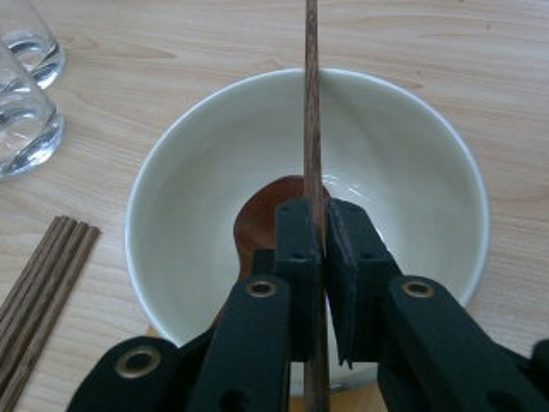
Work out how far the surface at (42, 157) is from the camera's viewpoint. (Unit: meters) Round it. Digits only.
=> 0.24
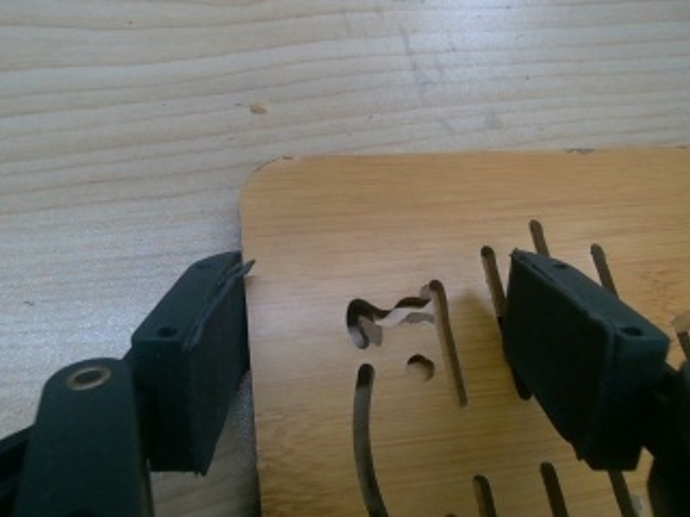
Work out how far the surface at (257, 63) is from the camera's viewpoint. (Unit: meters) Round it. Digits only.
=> 0.14
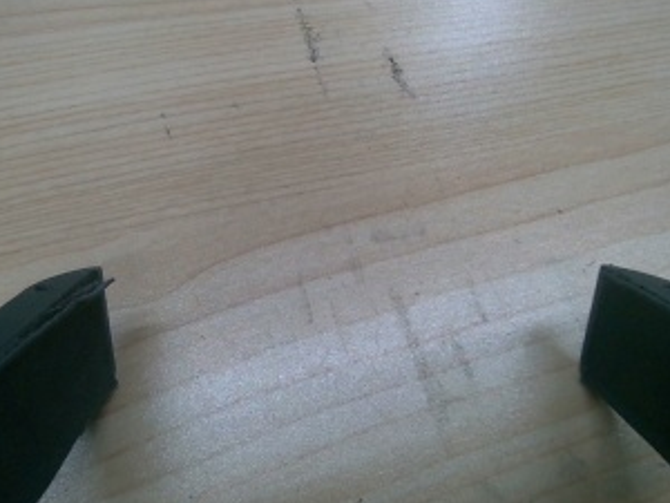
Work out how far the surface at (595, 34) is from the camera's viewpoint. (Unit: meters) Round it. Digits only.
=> 0.15
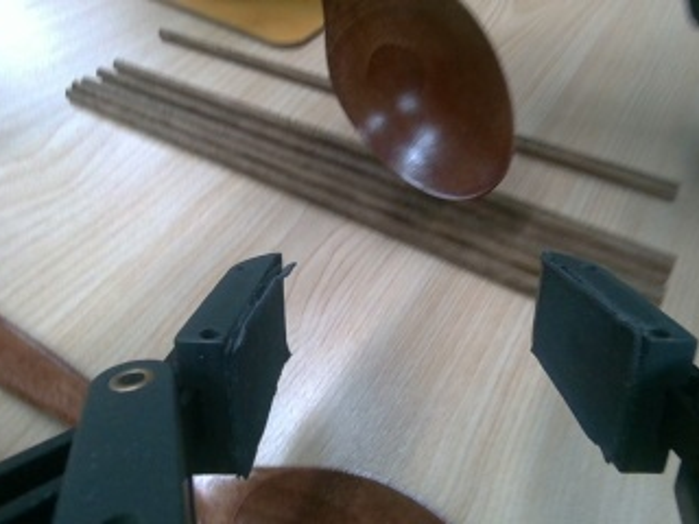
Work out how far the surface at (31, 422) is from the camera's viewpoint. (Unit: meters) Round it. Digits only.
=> 0.13
